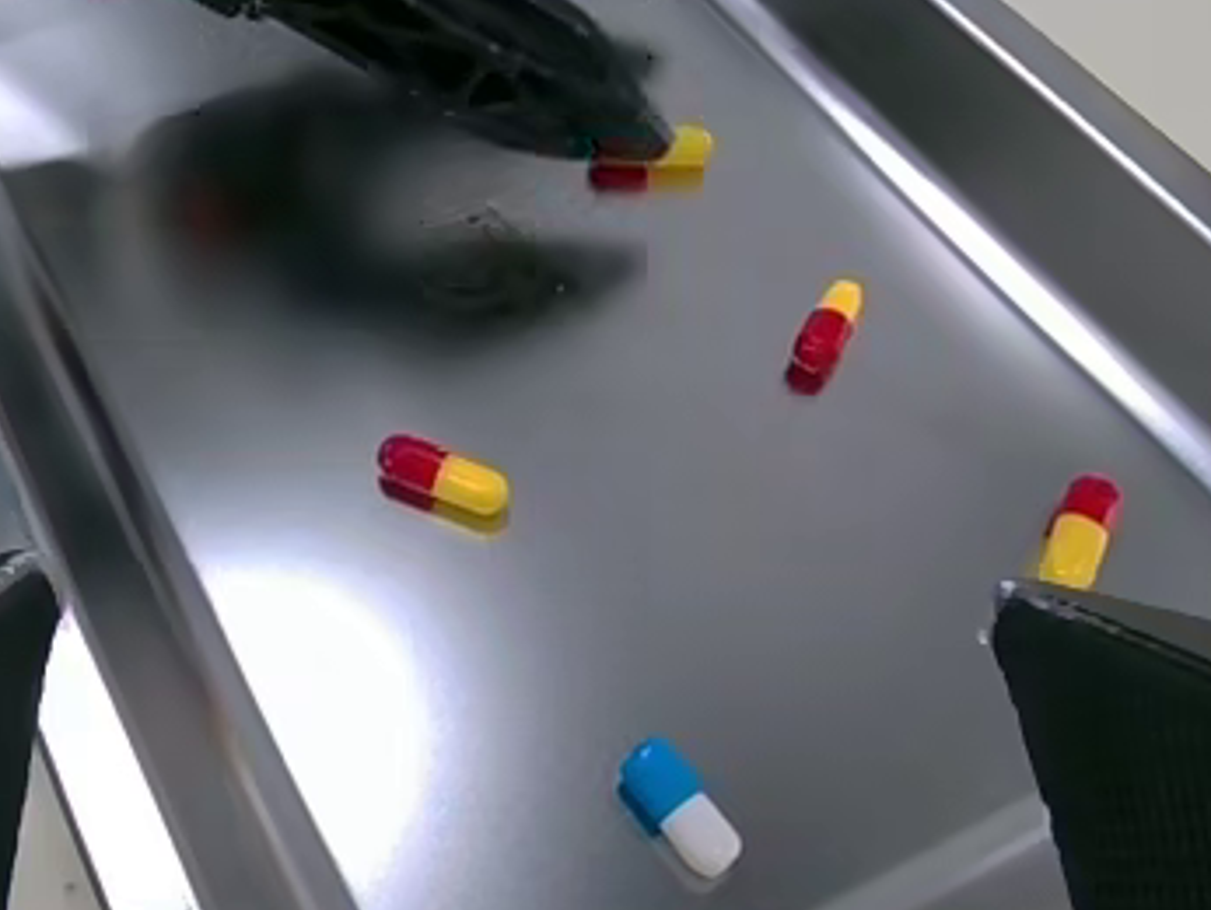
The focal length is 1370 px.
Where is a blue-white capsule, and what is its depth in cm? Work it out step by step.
Location: (659, 785)
Edge pixels: (629, 756), (733, 860)
Span in pixels = √((733 − 629)² + (860 − 756)²) = 147 px
True span ≈ 1.9 cm
Depth = focal length × true span ÷ span in pixels = 1370 × 1.9 ÷ 147 = 17.7 cm
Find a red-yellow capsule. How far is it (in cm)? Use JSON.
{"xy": [1079, 516], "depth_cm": 21.6}
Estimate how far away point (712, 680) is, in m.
0.201
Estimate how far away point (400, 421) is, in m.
0.227
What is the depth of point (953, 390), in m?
0.235
